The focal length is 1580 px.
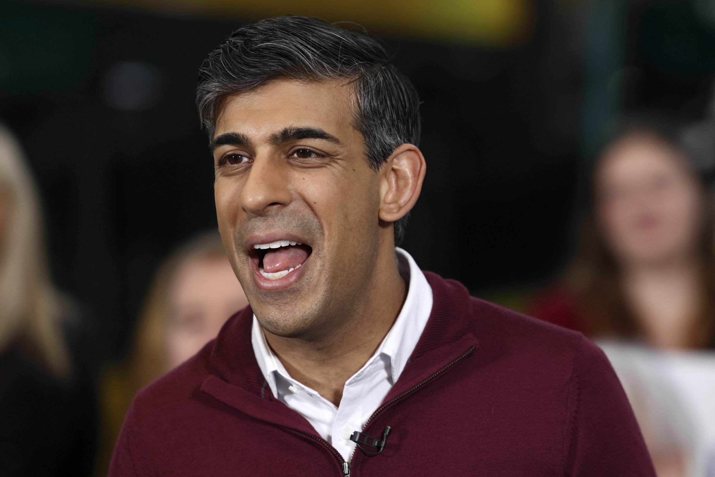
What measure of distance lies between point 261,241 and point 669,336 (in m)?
4.11

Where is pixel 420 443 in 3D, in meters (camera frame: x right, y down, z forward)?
(0.11, 0.37, 2.86)

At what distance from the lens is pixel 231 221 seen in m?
2.86

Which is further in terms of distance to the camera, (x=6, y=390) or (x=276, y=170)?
(x=6, y=390)

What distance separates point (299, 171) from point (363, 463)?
0.53m

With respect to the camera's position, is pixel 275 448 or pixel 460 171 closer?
pixel 275 448

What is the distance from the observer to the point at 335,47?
285cm

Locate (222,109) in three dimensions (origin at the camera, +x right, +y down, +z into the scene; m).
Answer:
(-0.25, -0.24, 2.92)

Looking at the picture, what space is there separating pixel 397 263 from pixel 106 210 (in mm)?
4947

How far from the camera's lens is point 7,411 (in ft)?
19.1

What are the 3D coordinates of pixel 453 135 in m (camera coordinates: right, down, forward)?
(0.63, -0.67, 10.25)

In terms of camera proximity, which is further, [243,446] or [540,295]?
[540,295]

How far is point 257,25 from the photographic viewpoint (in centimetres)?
291

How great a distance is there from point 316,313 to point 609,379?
63 centimetres

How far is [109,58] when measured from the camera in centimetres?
832

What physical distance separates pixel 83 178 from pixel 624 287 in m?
2.96

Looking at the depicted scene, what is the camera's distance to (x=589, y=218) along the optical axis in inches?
266

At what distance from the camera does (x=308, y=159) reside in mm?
2812

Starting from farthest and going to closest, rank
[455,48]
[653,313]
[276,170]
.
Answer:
[455,48]
[653,313]
[276,170]

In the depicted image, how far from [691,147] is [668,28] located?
1.78 metres

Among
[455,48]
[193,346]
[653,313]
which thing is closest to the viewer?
[193,346]

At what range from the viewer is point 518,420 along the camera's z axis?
9.46ft

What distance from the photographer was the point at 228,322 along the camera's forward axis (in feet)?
11.2
